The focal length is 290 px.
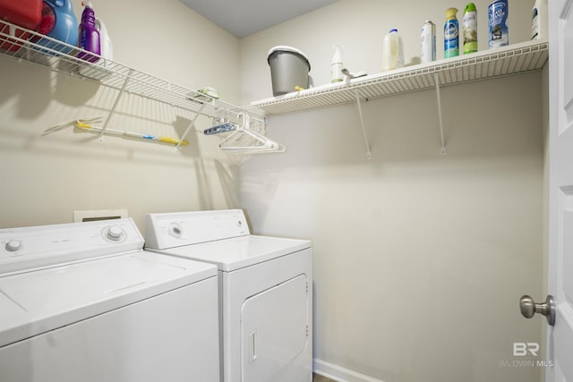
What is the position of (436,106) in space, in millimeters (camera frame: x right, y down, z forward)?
(843, -473, 1623)

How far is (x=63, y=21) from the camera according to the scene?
1158 millimetres

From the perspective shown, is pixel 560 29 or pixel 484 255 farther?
pixel 484 255

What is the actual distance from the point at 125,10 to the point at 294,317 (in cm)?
199

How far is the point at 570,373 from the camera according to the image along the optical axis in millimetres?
590

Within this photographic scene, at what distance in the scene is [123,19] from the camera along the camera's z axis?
1.64 metres

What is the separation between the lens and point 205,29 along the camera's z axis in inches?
84.5

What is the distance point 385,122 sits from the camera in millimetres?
1781

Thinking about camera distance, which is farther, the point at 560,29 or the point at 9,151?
the point at 9,151

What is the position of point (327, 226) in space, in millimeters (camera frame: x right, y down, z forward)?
(282, 248, 1996)

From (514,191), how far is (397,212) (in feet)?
1.88

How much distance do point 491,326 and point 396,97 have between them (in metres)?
1.35

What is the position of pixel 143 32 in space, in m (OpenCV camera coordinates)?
(-0.86, -0.96, 1.75)

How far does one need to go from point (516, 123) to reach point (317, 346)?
1.80 meters

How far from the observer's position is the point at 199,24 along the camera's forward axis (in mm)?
2102

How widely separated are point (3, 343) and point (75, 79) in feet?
4.22

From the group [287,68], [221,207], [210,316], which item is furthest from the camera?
[221,207]

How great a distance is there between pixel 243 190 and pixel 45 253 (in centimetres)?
142

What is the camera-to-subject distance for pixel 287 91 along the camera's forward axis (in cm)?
180

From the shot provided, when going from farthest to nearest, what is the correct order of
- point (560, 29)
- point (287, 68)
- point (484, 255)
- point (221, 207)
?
point (221, 207)
point (287, 68)
point (484, 255)
point (560, 29)

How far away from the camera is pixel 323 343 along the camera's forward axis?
78.8 inches

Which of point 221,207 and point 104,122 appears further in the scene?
point 221,207

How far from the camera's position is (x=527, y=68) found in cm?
136
